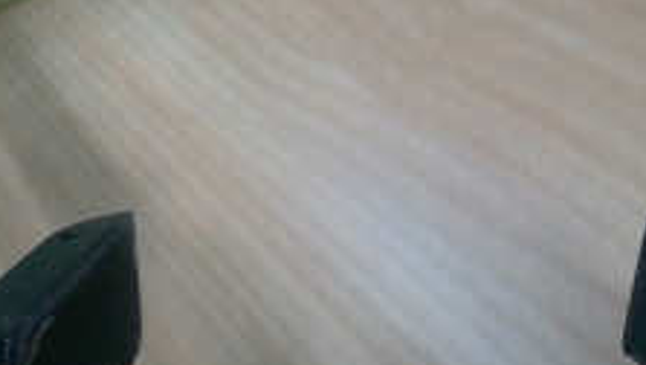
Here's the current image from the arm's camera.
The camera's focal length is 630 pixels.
(1) Tell me the distance from the viewpoint to pixel (x=630, y=215).
A. 34.1 centimetres
B. 15.8 centimetres
Solution: B
(2) How far away from the viewer does pixel (x=201, y=44) sit?
A. 21.8 centimetres
B. 12.2 centimetres
Solution: A
(3) Give me the depth of pixel (x=73, y=360).
A. 14.8 centimetres
B. 22.3 centimetres
C. 9.8 centimetres
D. 6.5 centimetres
Solution: D
(4) depth of pixel (x=236, y=120)
A. 10.0 centimetres
B. 19.5 centimetres
Solution: B
(5) How much distance separates the camera from pixel (x=149, y=253)?
A. 16.8 centimetres
B. 10.3 centimetres
Solution: A
(6) Camera distance of pixel (x=270, y=154)?
A. 4.4 centimetres
B. 2.2 centimetres
C. 9.0 centimetres
D. 18.4 centimetres
Solution: D
